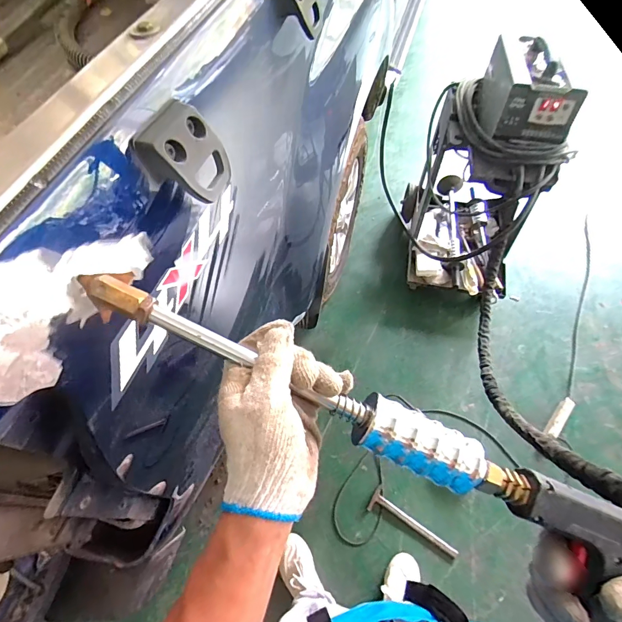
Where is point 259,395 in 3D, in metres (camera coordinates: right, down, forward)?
(-0.036, 0.059, 0.263)

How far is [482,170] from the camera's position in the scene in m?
1.09

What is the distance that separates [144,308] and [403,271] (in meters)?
1.47

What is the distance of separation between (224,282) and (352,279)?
1176mm

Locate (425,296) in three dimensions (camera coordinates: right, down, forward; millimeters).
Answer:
(487, -62, 1594)

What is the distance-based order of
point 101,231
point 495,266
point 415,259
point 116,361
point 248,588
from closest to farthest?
point 248,588
point 101,231
point 116,361
point 495,266
point 415,259

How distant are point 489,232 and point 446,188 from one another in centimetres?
28.5

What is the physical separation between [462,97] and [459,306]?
79.0cm

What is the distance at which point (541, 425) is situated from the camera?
5.025ft

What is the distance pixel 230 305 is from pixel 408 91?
2.10 meters

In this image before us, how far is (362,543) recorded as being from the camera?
4.078 ft

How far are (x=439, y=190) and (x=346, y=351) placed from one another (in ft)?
2.80

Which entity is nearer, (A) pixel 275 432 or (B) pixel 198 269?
(A) pixel 275 432

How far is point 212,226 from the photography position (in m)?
0.46

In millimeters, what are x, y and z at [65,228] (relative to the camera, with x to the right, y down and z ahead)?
(-188, -64, 288)

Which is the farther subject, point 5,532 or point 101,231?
point 5,532

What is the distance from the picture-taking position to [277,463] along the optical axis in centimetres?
25.0

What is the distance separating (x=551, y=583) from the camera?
31.6cm

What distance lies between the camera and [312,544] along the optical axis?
1229 mm

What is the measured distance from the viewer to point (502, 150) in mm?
1043

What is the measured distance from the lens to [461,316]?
160.4 centimetres

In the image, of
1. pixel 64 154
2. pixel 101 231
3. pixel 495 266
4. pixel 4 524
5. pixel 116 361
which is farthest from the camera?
pixel 495 266
